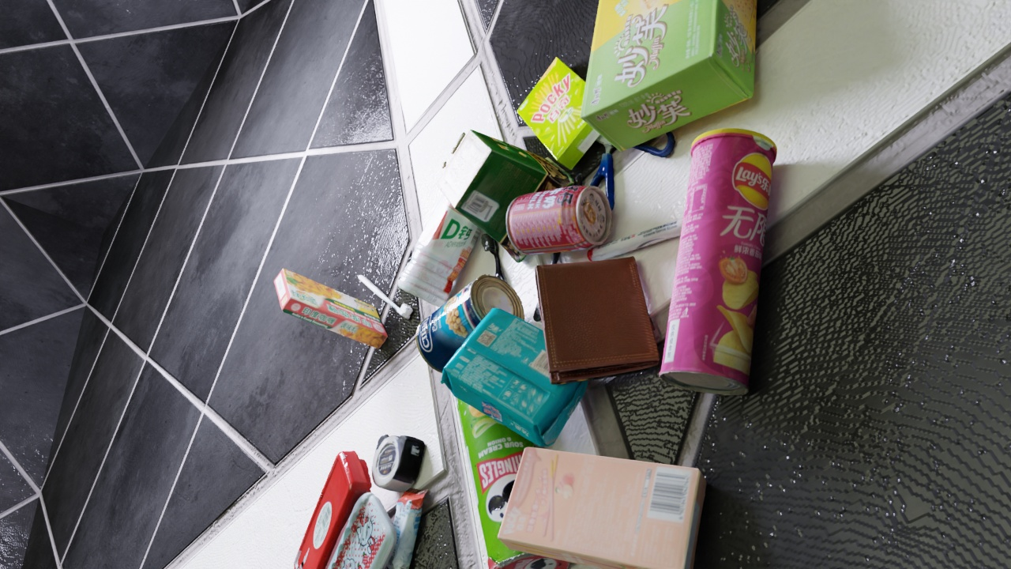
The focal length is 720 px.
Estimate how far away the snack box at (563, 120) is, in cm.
86.2
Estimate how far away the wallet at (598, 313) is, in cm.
67.7
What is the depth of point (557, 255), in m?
0.79
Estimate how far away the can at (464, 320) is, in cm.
81.2
